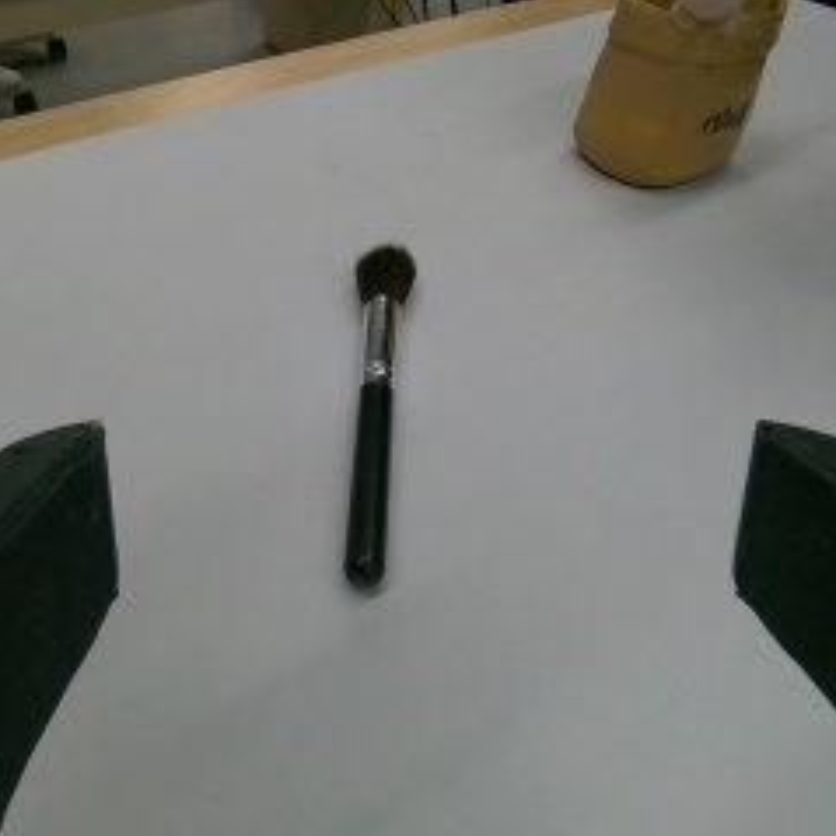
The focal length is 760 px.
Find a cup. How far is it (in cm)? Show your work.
Pixel: (676, 92)
Edge pixels: (599, 52), (750, 107)
Apparent size = √((750 - 599)² + (107 - 52)²) = 161 px
True size ≈ 7.4 cm
Depth = focal length · true size / apparent size = 760 · 7.4 / 161 = 34.9 cm
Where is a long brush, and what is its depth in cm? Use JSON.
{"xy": [369, 418], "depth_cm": 24.4}
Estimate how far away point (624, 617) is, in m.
0.206
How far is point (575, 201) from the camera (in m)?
0.361
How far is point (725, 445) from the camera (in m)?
0.251
